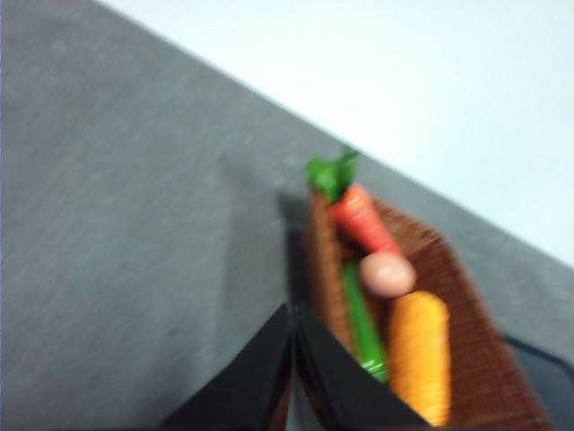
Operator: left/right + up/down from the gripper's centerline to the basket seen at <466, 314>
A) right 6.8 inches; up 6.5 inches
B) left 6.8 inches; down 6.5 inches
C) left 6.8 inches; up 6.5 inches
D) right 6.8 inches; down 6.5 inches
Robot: D)
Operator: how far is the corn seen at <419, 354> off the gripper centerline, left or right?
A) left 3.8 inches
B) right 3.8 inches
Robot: B)
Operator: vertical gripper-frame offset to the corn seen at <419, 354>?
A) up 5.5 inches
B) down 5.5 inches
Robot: B)
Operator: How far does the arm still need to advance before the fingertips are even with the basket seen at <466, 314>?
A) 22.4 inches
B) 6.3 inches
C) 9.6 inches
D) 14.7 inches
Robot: C)
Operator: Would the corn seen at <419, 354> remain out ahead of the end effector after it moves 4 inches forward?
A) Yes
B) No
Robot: A)
